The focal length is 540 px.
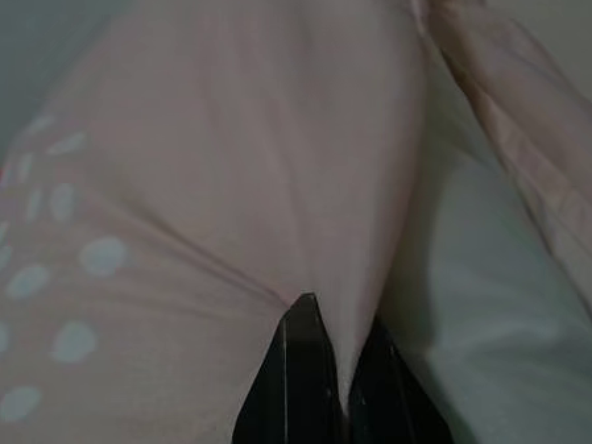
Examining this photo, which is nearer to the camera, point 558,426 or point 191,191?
point 558,426

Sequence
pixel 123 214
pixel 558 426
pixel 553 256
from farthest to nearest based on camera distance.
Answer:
pixel 123 214, pixel 553 256, pixel 558 426

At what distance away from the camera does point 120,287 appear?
0.134 metres

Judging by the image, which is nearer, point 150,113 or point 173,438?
point 173,438

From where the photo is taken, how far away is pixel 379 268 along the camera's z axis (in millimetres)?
97

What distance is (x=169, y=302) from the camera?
0.411 ft

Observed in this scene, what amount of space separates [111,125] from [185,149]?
3.9cm

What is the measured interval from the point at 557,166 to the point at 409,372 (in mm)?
71

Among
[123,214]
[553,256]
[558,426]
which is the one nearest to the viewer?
[558,426]

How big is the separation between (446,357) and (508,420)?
14mm

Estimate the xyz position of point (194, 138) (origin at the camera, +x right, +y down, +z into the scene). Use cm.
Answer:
(-2.7, -2.2, 14.7)

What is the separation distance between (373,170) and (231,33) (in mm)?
73

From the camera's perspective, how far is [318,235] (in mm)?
108

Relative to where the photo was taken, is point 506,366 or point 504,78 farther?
point 504,78

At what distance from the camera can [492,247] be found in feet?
0.345

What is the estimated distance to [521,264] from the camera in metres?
0.104

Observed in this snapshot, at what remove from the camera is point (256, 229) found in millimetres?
123

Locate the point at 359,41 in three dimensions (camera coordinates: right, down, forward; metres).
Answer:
(0.015, -0.043, 0.129)

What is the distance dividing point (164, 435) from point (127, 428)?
0.010 m

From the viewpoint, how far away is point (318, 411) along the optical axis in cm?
7.4

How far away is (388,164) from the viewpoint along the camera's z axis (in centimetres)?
10.7

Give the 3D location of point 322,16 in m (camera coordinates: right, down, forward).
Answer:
(0.007, -0.053, 0.141)

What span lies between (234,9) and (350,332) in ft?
0.358
